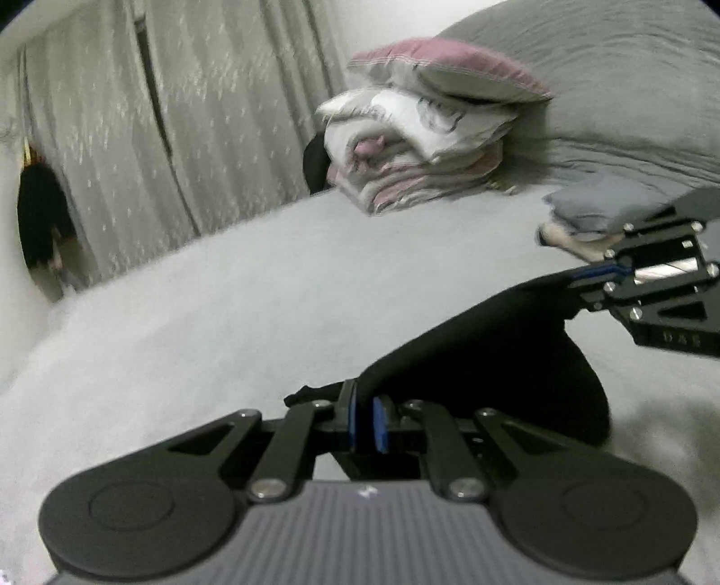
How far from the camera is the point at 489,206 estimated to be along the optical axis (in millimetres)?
781

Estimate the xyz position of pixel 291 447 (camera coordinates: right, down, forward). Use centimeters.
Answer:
(-1.9, 3.4, 7.8)

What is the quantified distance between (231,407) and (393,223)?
24.57 inches

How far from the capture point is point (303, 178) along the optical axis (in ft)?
7.524

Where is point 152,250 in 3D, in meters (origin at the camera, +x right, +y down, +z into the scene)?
(-1.555, -0.444, 2.053)

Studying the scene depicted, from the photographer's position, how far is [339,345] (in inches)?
17.41

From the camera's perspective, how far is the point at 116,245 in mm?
1909

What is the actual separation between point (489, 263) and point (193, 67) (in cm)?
241.2

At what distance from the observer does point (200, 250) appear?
114.5 cm

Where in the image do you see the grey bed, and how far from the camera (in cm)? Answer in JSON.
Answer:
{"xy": [224, 315], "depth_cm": 60.6}

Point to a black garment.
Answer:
(495, 360)

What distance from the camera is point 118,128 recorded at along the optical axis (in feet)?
5.236

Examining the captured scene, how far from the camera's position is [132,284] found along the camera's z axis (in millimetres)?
1041

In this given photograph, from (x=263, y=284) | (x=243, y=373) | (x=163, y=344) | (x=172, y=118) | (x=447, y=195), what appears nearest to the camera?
(x=243, y=373)

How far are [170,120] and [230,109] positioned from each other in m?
0.441

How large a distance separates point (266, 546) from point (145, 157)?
2.563 meters

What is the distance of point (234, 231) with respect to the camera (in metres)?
1.256

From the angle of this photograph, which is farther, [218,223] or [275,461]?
[218,223]

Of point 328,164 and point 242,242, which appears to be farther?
point 328,164
